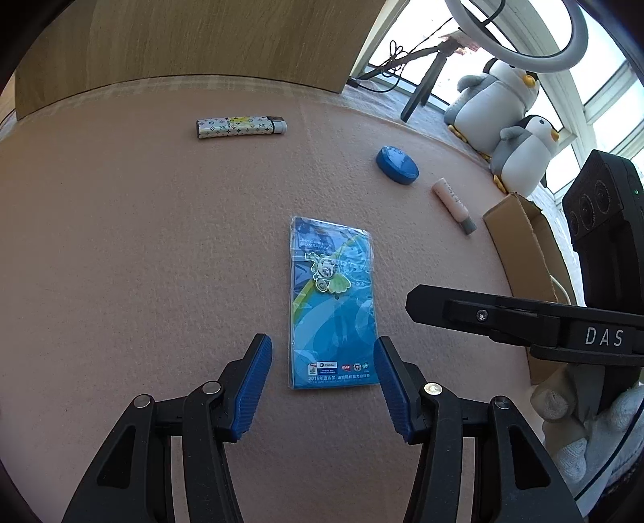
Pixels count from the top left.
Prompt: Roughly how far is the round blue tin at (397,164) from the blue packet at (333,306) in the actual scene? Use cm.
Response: 17.3 cm

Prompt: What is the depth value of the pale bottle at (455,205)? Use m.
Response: 0.247 m

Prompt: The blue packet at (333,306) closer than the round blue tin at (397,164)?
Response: yes

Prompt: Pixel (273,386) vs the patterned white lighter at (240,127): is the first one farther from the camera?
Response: no

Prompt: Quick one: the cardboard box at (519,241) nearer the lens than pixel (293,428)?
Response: no

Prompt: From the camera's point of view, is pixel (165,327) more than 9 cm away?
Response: yes

